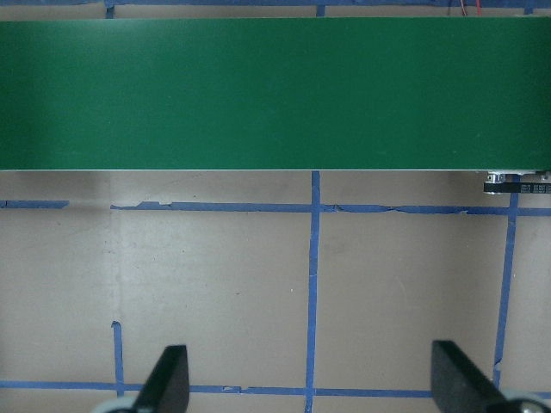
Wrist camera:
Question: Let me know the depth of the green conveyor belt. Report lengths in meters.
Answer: 0.403 m

